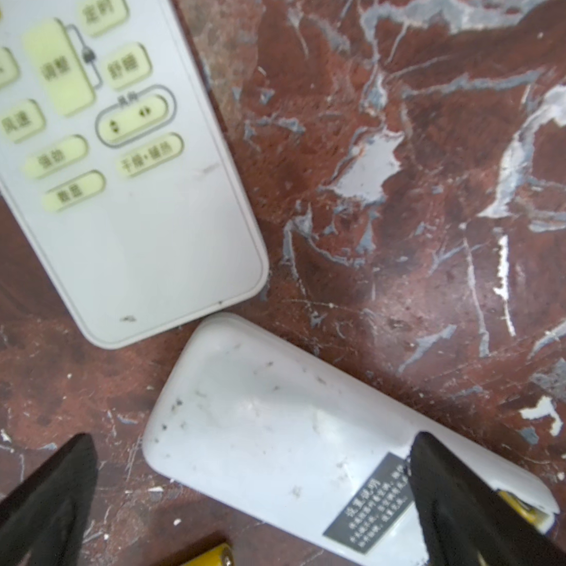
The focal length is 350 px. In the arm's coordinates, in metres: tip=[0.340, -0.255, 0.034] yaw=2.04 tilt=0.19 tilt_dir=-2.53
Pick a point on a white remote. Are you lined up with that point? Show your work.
White remote: pixel (47, 35)
Where the gripper would land: (250, 440)
Offset right in the image ≈ -0.044 m
Offset up in the image ≈ 0.099 m
Image right, in the arm's axes = (cos(yaw), sin(yaw)) = (cos(2.04), sin(2.04)) = (-0.452, 0.892)
Image up, in the arm's axes = (-sin(yaw), cos(yaw)) = (-0.892, -0.452)
Move = offset right × image right + offset up × image up = -0.044 × (-0.452, 0.892) + 0.099 × (-0.892, -0.452) = (-0.068, -0.084) m
New position = tip + move = (0.340, -0.255) + (-0.068, -0.084) = (0.272, -0.339) m
Length of the move = √((-0.068)² + (-0.084)²) = 0.108 m
Lined up (within 0.02 m)? 0.108 ≥ 0.02, so no
